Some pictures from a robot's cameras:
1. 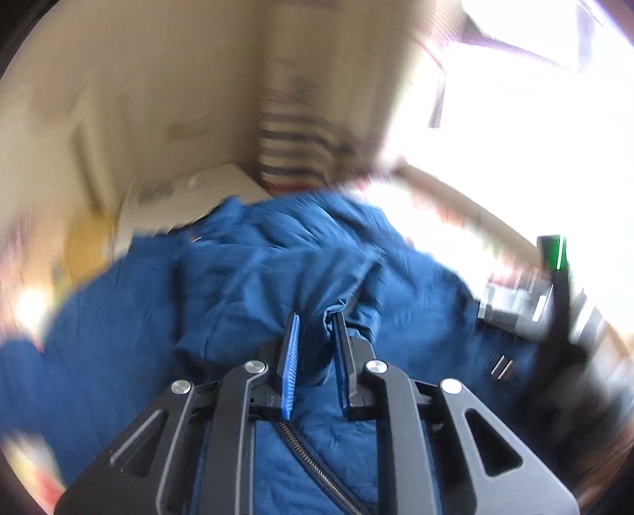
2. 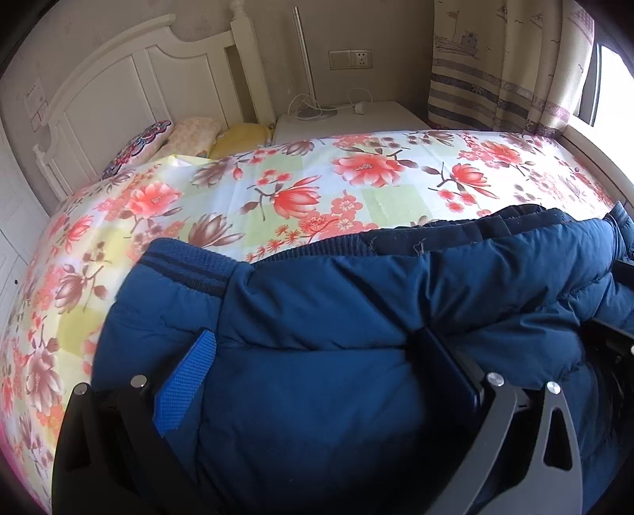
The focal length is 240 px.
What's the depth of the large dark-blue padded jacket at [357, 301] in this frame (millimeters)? about 105mm
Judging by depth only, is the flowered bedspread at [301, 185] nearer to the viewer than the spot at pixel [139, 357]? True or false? false
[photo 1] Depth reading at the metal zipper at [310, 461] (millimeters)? about 143mm
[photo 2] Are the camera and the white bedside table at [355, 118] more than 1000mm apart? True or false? false
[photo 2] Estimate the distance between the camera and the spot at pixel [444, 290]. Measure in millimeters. about 102mm
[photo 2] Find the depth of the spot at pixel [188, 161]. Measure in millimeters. about 349mm
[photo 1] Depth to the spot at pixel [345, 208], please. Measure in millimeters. about 385mm
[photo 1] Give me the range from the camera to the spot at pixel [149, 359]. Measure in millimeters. about 193mm
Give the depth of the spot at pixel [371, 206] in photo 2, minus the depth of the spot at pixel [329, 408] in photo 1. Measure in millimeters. 45mm
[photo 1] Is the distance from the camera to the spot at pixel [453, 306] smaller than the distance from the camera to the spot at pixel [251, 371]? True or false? false
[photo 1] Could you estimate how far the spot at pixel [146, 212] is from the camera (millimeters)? about 684mm
